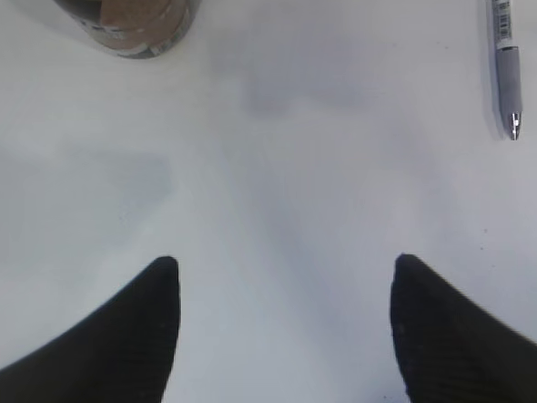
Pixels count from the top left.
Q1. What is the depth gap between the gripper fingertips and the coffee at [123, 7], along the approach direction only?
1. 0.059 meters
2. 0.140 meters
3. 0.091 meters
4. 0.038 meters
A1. 3

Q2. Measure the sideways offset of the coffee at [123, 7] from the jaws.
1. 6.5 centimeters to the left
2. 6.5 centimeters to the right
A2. 1

